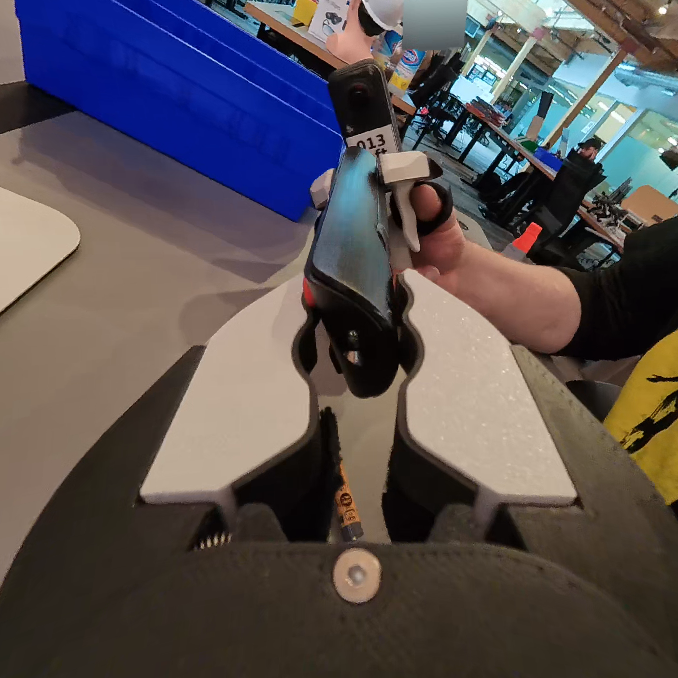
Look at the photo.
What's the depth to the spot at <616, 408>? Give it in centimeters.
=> The distance between the lens and the spot at <616, 408> is 39.0 cm.
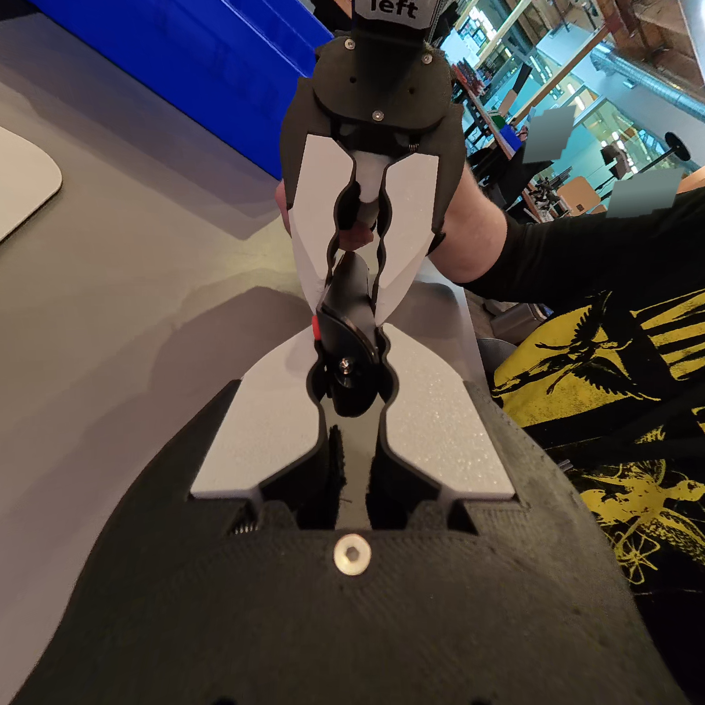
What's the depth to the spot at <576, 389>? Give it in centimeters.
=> The distance between the lens and the spot at <576, 389> is 32.3 cm.
